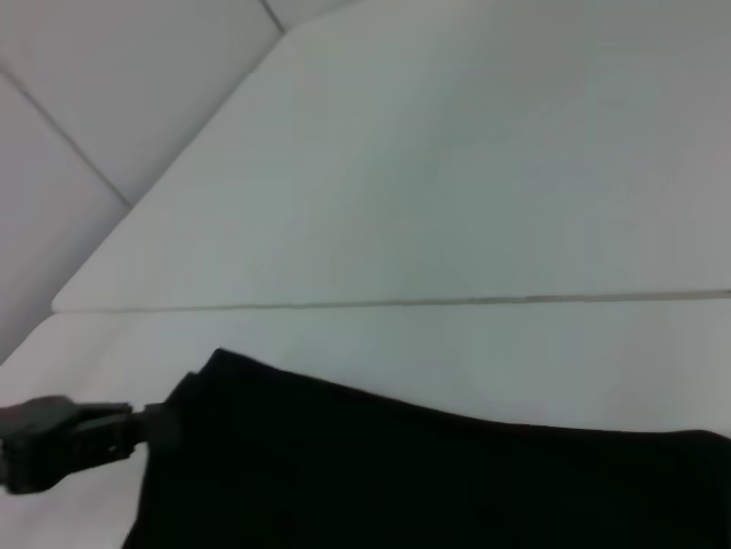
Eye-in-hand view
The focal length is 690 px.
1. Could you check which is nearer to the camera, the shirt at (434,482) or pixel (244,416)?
The shirt at (434,482) is the nearer one.
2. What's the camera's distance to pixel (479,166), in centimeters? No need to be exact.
Pixel (479,166) sits about 53 cm away.
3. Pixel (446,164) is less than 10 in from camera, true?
Nope.
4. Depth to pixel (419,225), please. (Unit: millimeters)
Depth: 512 mm.
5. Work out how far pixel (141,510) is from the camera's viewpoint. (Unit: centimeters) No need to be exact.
Roughly 44 cm from the viewpoint.
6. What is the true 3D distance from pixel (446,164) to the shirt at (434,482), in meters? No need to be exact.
About 0.29 m.
